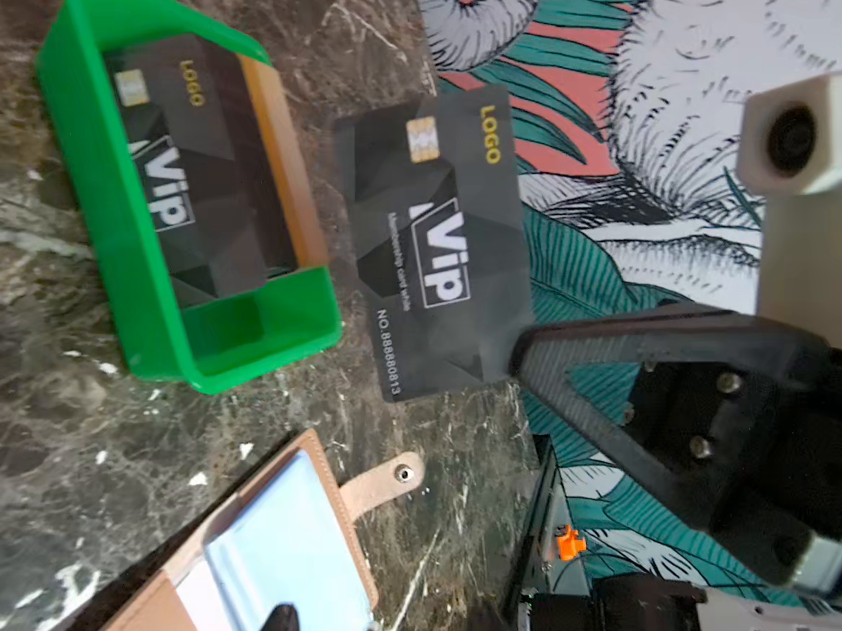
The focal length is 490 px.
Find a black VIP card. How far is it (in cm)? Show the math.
Position in the image: (427, 155)
Opposite edges: (357, 258), (521, 230)
Span in pixels = sqrt((521 - 357)^2 + (258 - 230)^2) = 166 px
Actual span ≈ 5.3 cm
Distance = focal length * actual span / span in pixels = 490 * 5.3 / 166 = 15.6 cm
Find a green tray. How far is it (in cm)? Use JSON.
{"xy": [135, 11], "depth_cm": 16.8}
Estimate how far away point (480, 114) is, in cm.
14.5
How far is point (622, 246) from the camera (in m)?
0.617
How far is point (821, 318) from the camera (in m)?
0.159
